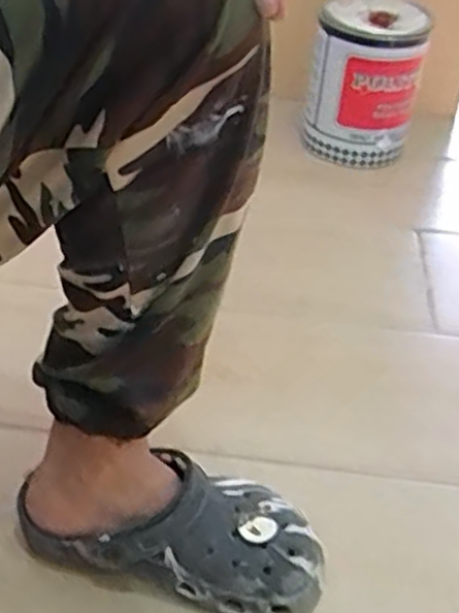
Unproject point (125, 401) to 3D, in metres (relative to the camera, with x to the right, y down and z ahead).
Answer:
(-0.068, 0.062, 0.503)

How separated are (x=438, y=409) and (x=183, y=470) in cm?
30.3

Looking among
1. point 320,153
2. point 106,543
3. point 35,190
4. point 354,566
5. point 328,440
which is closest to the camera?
point 35,190

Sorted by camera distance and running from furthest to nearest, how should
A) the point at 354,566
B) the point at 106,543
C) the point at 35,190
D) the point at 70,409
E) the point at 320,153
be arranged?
the point at 320,153, the point at 354,566, the point at 106,543, the point at 70,409, the point at 35,190

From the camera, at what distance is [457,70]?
107.3 cm

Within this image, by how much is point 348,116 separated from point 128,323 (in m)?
0.608

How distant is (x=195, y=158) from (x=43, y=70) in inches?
3.86

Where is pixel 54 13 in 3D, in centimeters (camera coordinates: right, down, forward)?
(-8.8, -14.7, 36.9)

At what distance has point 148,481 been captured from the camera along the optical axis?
22.80 inches

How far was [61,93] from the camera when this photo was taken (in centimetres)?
37.8

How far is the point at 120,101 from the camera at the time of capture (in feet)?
1.280

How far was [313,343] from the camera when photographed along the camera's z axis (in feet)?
2.754

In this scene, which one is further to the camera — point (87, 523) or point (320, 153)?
point (320, 153)

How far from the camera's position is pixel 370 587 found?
627 millimetres

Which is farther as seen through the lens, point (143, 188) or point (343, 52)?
point (343, 52)

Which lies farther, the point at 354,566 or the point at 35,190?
the point at 354,566

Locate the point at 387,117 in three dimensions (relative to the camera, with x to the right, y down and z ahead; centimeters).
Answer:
(21.2, -25.3, 99.8)

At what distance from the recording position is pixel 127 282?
0.467 metres

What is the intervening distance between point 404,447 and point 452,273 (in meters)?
0.276

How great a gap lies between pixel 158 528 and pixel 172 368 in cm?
13.0

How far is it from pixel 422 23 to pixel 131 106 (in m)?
0.680

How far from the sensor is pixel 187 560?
1.879 feet

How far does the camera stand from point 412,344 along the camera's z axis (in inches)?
33.46
